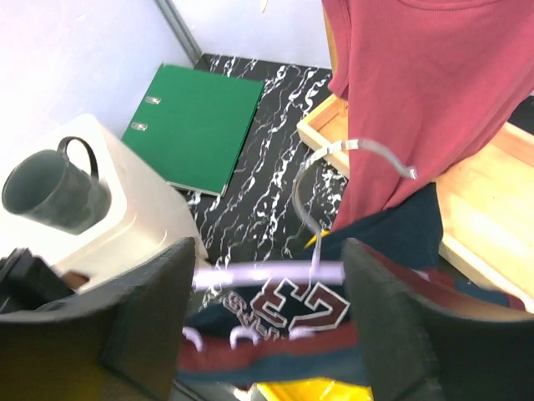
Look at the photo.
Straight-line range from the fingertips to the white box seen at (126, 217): 34.1 centimeters.
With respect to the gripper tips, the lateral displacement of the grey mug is 24.8 centimeters left.
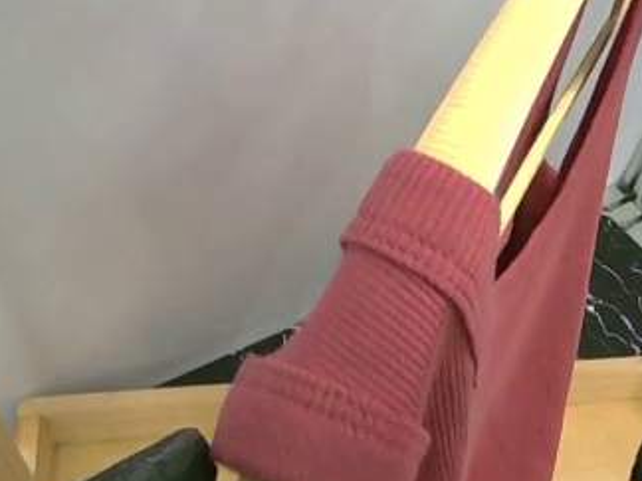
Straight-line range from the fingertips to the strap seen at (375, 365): 3.3 centimeters.
